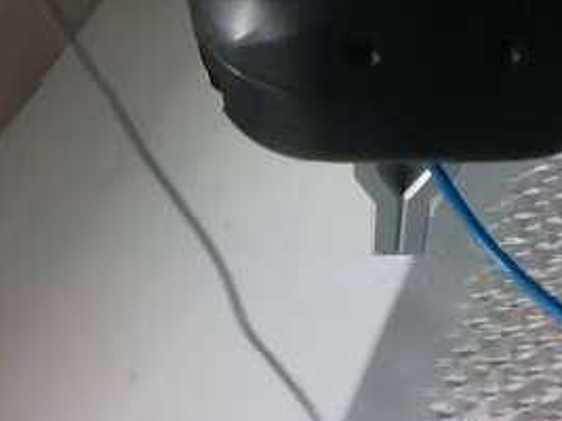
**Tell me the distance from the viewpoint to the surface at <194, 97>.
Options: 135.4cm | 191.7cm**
191.7cm

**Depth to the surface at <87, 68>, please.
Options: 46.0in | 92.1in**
92.1in

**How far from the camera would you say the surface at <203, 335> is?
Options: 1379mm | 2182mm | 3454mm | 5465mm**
1379mm

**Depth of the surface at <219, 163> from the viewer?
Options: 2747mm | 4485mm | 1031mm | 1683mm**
1683mm

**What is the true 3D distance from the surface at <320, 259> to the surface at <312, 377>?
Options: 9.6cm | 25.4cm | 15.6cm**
25.4cm

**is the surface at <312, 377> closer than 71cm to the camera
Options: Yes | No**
No

